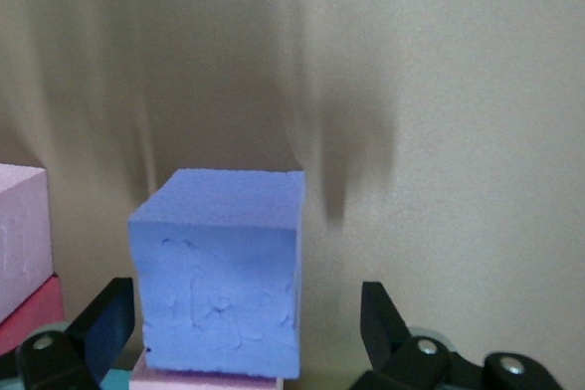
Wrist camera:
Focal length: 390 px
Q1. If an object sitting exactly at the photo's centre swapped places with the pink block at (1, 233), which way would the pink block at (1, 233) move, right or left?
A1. right

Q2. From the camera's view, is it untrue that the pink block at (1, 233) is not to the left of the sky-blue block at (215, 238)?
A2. yes

